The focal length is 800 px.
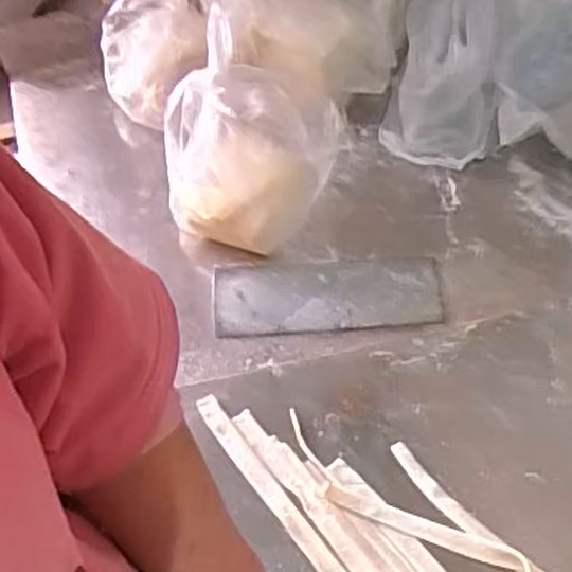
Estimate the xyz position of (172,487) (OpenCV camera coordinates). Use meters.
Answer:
(-0.059, 0.105, 0.407)

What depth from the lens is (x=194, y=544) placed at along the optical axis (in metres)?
0.41

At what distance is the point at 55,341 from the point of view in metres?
0.32

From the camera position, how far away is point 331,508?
55.2 centimetres

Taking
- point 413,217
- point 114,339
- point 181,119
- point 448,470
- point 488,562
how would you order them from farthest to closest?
point 413,217
point 181,119
point 448,470
point 488,562
point 114,339

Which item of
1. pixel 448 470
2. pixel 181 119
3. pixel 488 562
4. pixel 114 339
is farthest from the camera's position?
pixel 181 119

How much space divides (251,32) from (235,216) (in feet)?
0.67

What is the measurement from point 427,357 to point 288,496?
0.541 feet

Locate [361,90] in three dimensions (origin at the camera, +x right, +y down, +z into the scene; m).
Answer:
(0.075, -0.191, 0.804)

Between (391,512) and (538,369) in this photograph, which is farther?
(538,369)

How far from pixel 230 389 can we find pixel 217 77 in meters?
0.25

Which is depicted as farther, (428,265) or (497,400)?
(428,265)

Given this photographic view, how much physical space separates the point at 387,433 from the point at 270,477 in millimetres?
94

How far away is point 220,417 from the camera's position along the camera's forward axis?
1.960 ft

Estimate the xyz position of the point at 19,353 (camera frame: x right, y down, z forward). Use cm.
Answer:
(-10.3, 2.6, 31.0)

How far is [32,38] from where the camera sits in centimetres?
84.7

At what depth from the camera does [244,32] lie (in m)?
0.79

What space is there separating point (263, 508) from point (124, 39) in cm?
49.0

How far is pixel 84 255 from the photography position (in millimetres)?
355

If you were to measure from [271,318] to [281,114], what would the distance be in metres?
0.17

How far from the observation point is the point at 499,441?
1.918 feet

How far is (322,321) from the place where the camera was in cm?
67.7
